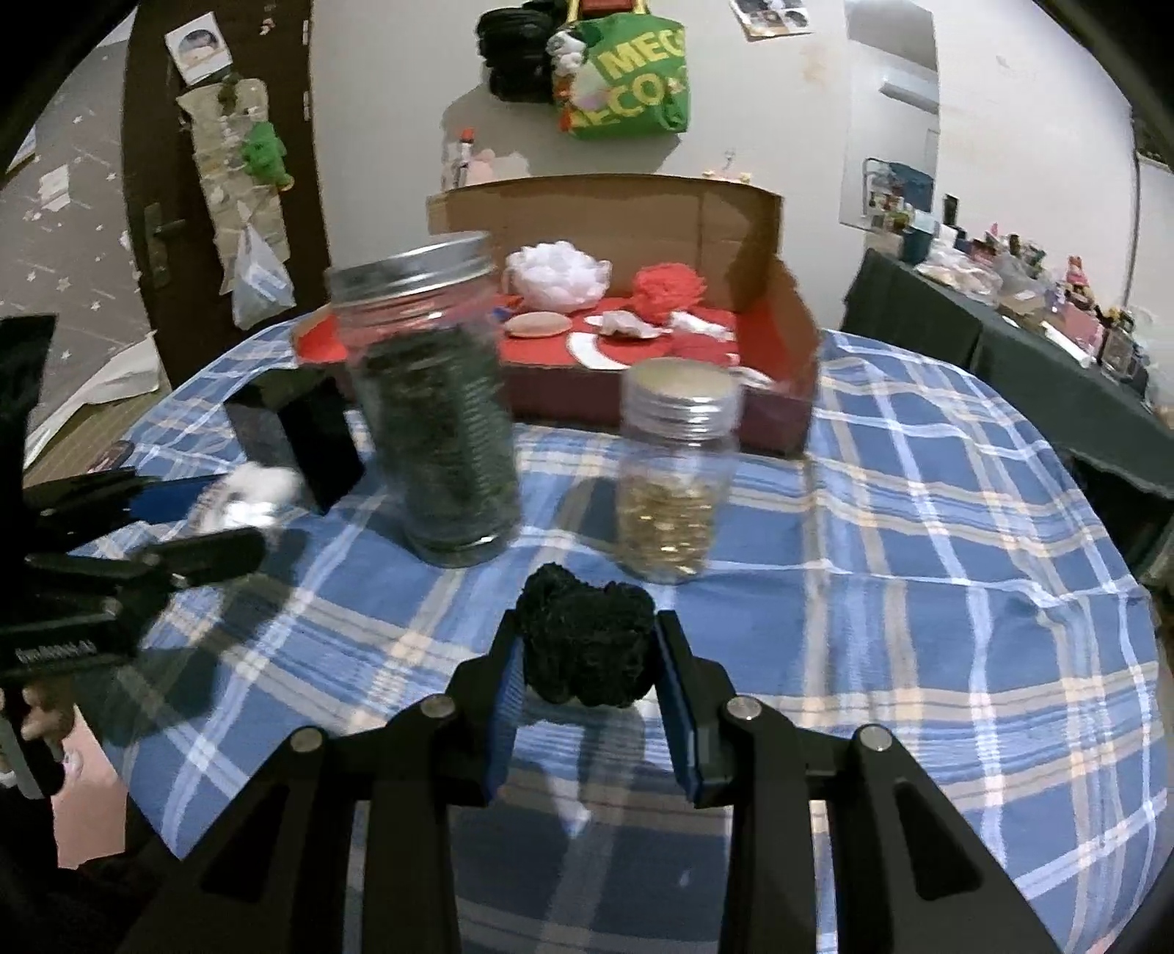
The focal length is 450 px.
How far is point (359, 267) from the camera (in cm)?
10.3
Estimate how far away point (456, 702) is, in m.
0.08
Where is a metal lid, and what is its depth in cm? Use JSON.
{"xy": [458, 256], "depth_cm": 11.3}
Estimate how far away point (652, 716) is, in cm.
13.6
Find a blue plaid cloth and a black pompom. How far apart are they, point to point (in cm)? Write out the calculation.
Blue plaid cloth: at (923, 577), depth ≈ 16.5 cm
Black pompom: at (588, 641), depth ≈ 10.2 cm
Offset across the image ≈ 15.5 cm
Depth offset = 16.5 − 10.2 = 6.3 cm
Total distance = √(offset across the image² + depth offset²) = √(15.5² + 6.3²) = 16.7 cm
